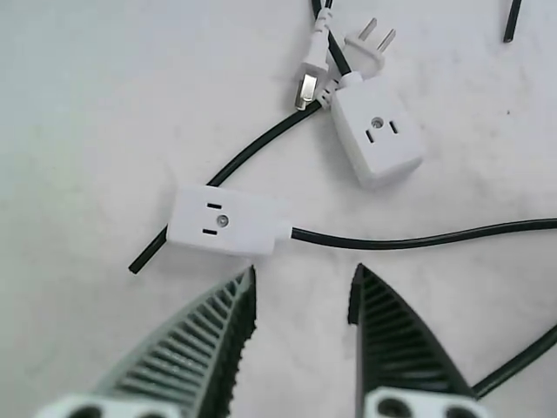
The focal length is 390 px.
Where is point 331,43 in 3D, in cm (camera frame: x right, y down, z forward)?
(2.9, -7.6, 18.7)

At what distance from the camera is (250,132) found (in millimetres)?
189

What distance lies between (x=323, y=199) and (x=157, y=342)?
0.104 meters

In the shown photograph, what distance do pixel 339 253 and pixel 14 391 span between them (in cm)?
16.3

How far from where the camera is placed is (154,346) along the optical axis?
0.319ft

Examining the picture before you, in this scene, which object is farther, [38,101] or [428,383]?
[38,101]

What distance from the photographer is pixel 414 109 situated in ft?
0.597

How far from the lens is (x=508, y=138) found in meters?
0.178

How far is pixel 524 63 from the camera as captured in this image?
18.0cm

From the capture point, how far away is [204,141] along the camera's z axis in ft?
0.628

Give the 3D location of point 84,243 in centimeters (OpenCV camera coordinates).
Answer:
(-8.9, 1.8, 19.0)

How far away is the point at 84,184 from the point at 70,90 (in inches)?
1.95

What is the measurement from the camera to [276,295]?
0.177m

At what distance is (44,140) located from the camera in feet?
0.657

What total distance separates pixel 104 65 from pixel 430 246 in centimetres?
17.9

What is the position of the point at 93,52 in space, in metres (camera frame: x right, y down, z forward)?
(-0.089, -0.077, 0.201)

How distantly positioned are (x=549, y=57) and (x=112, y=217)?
8.51 inches

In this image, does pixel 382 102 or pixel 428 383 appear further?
pixel 382 102

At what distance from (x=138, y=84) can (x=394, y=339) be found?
166 mm

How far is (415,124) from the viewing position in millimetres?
181
